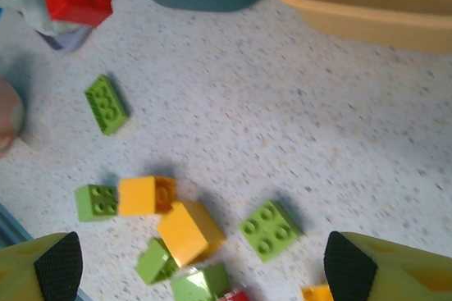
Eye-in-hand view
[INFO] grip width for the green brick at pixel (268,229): 33mm
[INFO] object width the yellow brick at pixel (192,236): 42mm
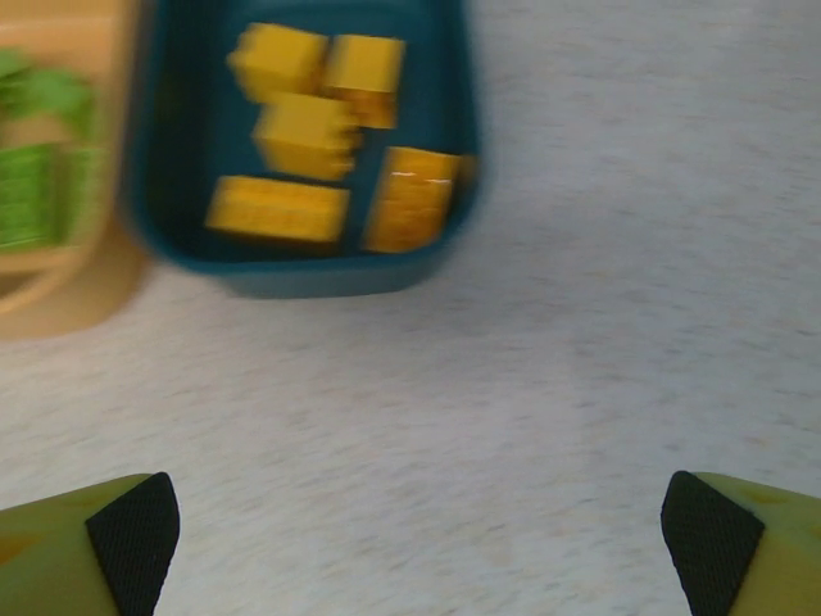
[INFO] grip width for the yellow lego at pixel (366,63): 39mm
